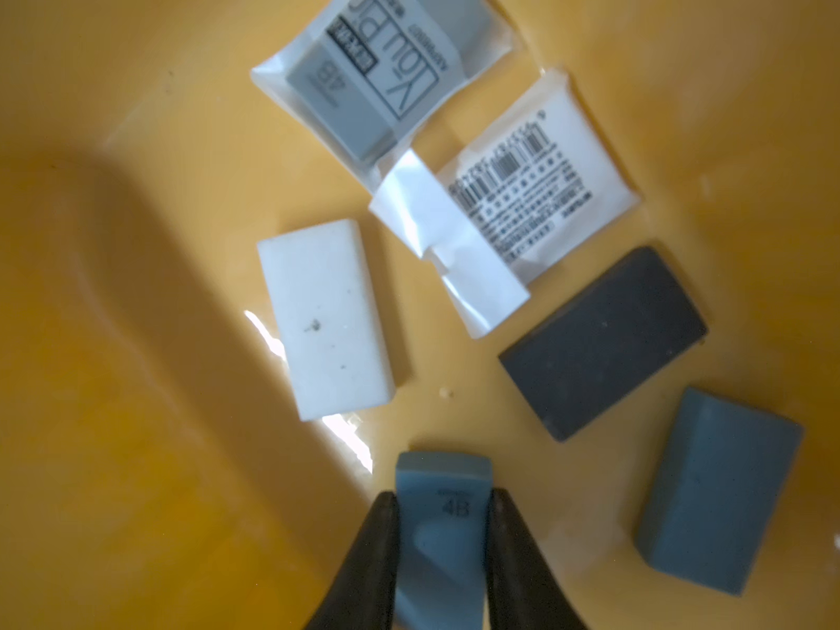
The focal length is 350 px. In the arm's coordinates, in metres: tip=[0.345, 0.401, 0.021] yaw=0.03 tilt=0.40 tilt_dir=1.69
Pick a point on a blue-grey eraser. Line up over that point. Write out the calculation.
Blue-grey eraser: pixel (442, 475)
Going straight down, the gripper lands at: (434, 514)
Gap right in the picture ~ 0.002 m
Gap up in the picture ~ 0.014 m
Picture right, in the arm's axes = (cos(yaw), sin(yaw)) = (cos(0.03), sin(0.03)) = (1.000, 0.030)
Picture up, in the arm's axes = (-sin(yaw), cos(yaw)) = (-0.030, 1.000)
Move = gap right * picture right + gap up * picture up = 0.002 * (1.000, 0.030) + 0.014 * (-0.030, 1.000) = (0.002, 0.014) m
New position = tip + move = (0.345, 0.401) + (0.002, 0.014) = (0.347, 0.415) m
Distance to move = sqrt(0.002**2 + 0.014**2) = 0.014 m
Already lined up (within 0.02 m)? 0.014 < 0.02, so yes
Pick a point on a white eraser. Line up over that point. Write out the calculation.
White eraser: pixel (327, 319)
Going straight down, the gripper lands at: (434, 514)
Gap right in the picture ~ -0.027 m
Gap up in the picture ~ 0.050 m
Picture right, in the arm's axes = (cos(yaw), sin(yaw)) = (cos(0.03), sin(0.03)) = (1.000, 0.030)
Picture up, in the arm's axes = (-sin(yaw), cos(yaw)) = (-0.030, 1.000)
Move = gap right * picture right + gap up * picture up = -0.027 * (1.000, 0.030) + 0.050 * (-0.030, 1.000) = (-0.029, 0.049) m
New position = tip + move = (0.345, 0.401) + (-0.029, 0.049) = (0.316, 0.450) m
Distance to move = sqrt((-0.029)**2 + 0.049**2) = 0.057 m
Already lined up (within 0.02 m)? 0.057 >= 0.02, so no
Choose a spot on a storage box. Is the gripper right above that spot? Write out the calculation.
Storage box: pixel (91, 382)
Going straight down, the gripper lands at: (434, 514)
Gap right in the picture ~ -0.081 m
Gap up in the picture ~ 0.035 m
Picture right, in the arm's axes = (cos(yaw), sin(yaw)) = (cos(0.03), sin(0.03)) = (1.000, 0.030)
Picture up, in the arm's axes = (-sin(yaw), cos(yaw)) = (-0.030, 1.000)
Move = gap right * picture right + gap up * picture up = -0.081 * (1.000, 0.030) + 0.035 * (-0.030, 1.000) = (-0.082, 0.033) m
New position = tip + move = (0.345, 0.401) + (-0.082, 0.033) = (0.263, 0.434) m
Distance to move = sqrt((-0.082)**2 + 0.033**2) = 0.088 m
Lined up (within 0.02 m)? 0.088 >= 0.02, so no
